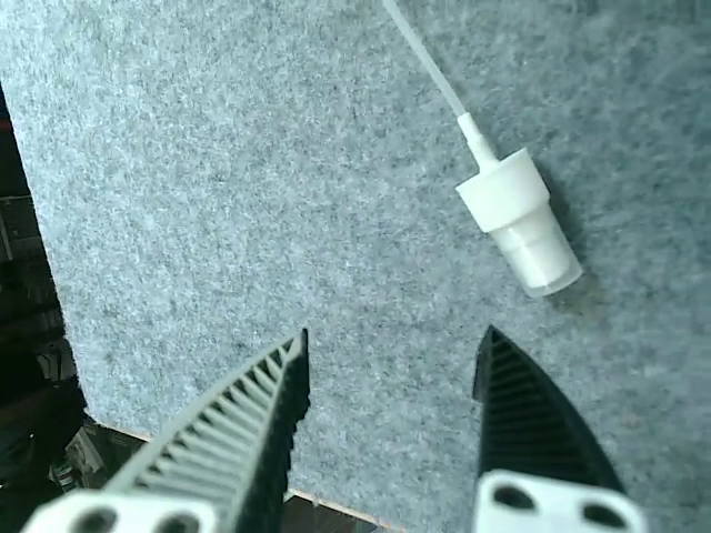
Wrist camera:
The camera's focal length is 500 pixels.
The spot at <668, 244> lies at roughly 0.15 m from the camera.
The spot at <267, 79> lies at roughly 0.20 m from the camera.
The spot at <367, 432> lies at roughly 0.23 m from the camera.
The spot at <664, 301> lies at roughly 0.16 m from the camera.
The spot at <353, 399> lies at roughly 0.23 m from the camera.
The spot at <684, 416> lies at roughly 0.17 m from the camera.
